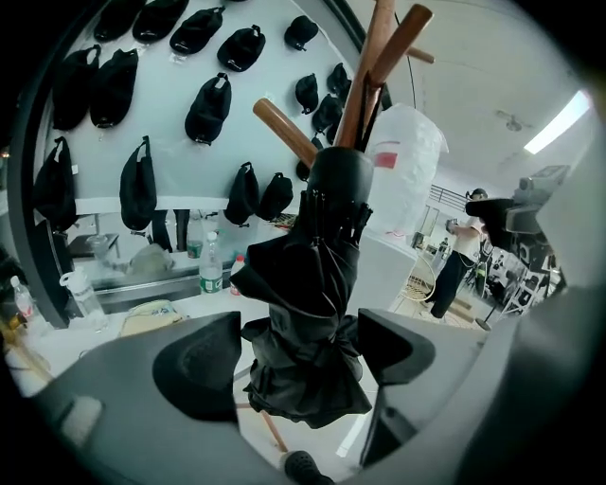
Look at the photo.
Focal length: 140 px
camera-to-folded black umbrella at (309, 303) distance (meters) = 0.079
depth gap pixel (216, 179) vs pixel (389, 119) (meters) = 0.124
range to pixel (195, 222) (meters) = 0.601
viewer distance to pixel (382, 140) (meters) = 0.398
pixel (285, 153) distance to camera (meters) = 0.677
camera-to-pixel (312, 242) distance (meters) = 0.078
